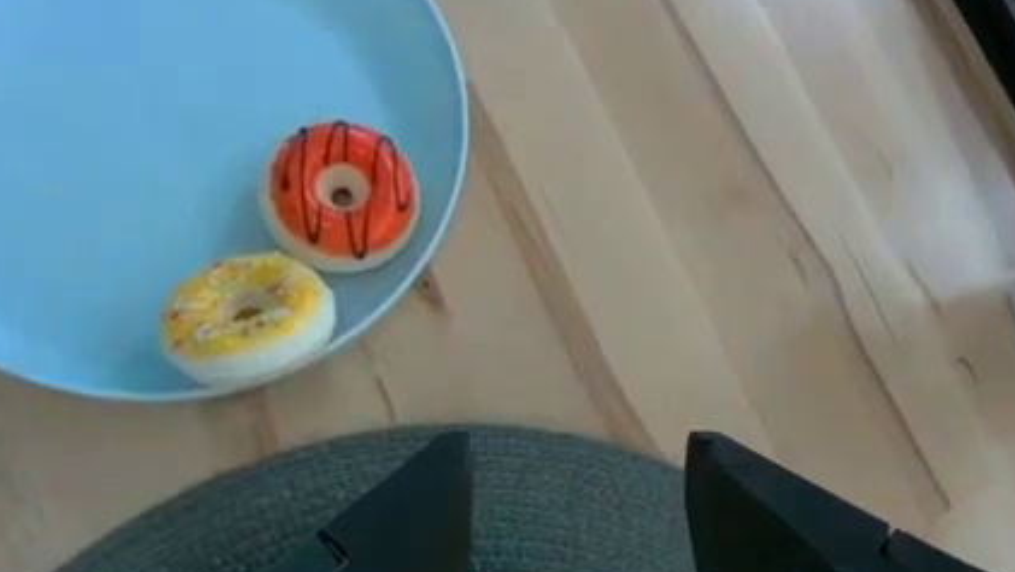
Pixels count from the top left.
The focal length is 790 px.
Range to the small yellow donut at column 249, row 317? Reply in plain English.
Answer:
The estimated depth of the small yellow donut at column 249, row 317 from the camera is 8.5 in.
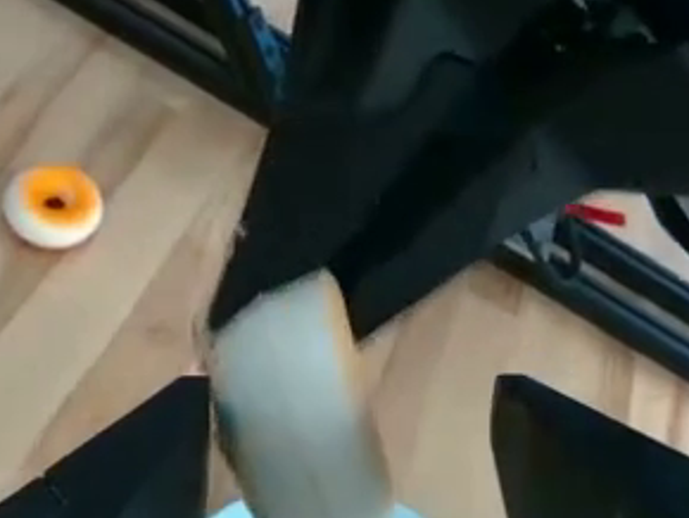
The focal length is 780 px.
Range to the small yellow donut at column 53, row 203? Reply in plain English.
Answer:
The estimated depth of the small yellow donut at column 53, row 203 from the camera is 16.1 in.
